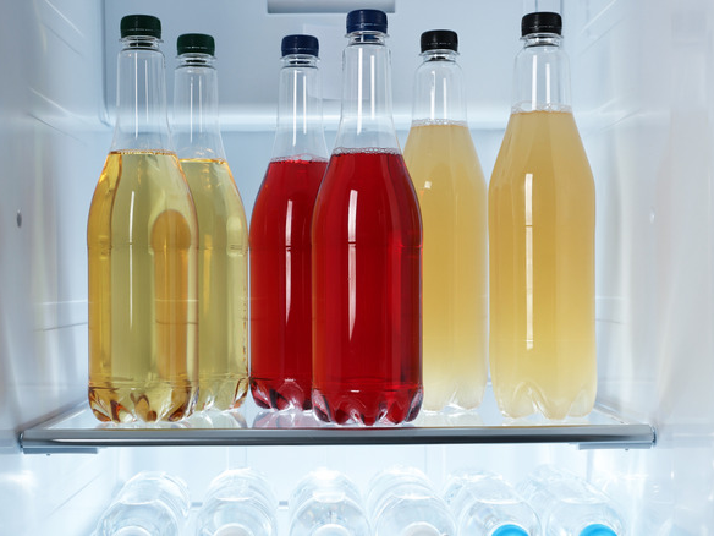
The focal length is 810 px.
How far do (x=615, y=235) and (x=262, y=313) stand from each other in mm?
443

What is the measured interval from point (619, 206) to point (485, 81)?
305mm

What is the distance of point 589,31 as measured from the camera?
3.55 ft

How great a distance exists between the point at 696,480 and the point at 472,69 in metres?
0.65

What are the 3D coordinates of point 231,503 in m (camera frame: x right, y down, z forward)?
(-0.14, 0.27, 0.91)

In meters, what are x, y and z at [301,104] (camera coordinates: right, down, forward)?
(-0.07, -0.20, 0.98)

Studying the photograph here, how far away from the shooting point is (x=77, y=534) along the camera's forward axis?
1063mm

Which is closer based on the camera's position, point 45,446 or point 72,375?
point 45,446

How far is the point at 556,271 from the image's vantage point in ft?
2.92

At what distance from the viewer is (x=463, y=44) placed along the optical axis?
119 cm

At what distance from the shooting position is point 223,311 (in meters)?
0.96

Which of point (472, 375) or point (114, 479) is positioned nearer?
point (472, 375)

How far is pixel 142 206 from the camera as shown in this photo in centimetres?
88

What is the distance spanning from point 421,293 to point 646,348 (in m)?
0.27

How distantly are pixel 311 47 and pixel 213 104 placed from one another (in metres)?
0.15

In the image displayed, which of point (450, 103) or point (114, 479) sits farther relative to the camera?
point (114, 479)

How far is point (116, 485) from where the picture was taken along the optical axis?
1.22m

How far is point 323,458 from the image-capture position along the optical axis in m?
1.24

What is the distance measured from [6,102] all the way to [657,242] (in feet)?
2.33

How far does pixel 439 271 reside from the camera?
94 centimetres

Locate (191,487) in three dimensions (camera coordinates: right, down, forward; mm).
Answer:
(-254, 337, 1234)
